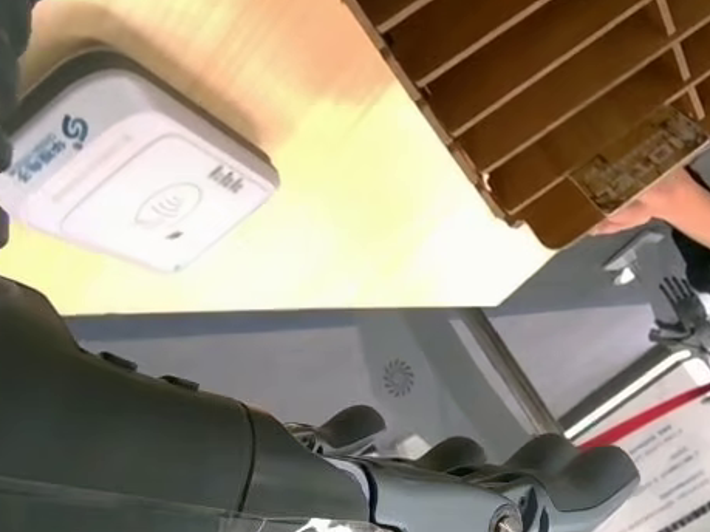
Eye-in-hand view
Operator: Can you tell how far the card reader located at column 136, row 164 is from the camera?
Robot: Somewhere near 12.2 in.
